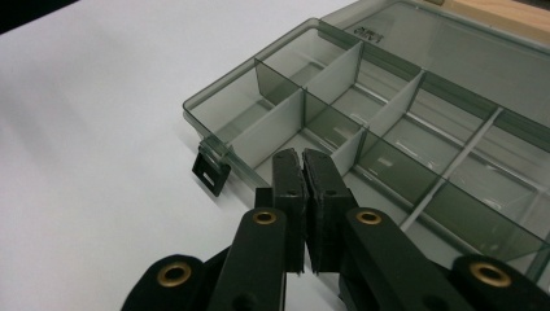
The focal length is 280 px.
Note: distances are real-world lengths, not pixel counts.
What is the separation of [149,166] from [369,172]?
156mm

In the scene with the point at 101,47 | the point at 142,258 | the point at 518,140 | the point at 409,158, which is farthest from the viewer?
the point at 101,47

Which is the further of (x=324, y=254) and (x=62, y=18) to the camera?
(x=62, y=18)

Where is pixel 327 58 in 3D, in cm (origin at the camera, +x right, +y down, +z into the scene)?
(4.5, -8.2, 24.1)

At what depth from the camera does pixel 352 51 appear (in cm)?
19.7

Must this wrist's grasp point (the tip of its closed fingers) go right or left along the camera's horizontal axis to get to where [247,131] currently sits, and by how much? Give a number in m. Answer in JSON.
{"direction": "left", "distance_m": 0.025}

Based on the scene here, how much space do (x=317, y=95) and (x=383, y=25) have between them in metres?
0.124

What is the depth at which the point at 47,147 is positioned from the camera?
8.93 inches

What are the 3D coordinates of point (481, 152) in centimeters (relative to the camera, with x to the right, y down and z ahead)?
(14.1, -0.2, 19.0)

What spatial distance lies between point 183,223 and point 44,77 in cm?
23.0

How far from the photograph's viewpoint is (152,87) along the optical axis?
25.6cm

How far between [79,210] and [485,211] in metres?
0.241

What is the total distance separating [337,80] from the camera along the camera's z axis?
210 millimetres

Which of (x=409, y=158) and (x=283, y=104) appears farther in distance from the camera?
(x=283, y=104)

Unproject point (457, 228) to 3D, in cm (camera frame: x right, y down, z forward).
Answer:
(10.3, 4.2, 15.8)

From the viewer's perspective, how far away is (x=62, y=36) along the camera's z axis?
316 mm

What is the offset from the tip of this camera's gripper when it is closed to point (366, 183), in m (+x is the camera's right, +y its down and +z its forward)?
(0.051, 0.012, 0.072)

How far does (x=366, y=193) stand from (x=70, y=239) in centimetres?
19.3

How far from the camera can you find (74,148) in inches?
8.80

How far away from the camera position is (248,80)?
210 millimetres

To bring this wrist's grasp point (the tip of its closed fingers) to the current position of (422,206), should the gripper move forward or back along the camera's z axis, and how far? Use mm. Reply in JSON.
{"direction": "forward", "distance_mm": 21}

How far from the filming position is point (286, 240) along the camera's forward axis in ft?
0.217

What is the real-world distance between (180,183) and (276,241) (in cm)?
15.1

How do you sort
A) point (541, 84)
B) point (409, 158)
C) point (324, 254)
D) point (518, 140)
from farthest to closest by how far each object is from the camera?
point (541, 84)
point (518, 140)
point (409, 158)
point (324, 254)

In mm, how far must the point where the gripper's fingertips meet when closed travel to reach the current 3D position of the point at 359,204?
82

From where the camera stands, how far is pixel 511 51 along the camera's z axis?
23.7 cm

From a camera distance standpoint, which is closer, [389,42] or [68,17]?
[389,42]
